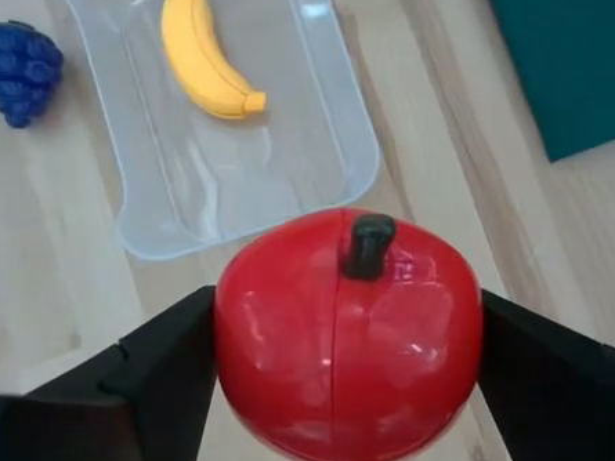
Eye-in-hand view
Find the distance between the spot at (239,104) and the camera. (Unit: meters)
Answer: approx. 0.273 m
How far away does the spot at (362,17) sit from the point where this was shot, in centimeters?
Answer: approx. 29.8 cm
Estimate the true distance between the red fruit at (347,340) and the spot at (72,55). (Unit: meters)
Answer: approx. 0.312 m
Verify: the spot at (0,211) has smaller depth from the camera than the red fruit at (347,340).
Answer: no
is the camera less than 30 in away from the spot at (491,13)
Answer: yes
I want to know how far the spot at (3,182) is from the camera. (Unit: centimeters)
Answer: approx. 29.9 cm
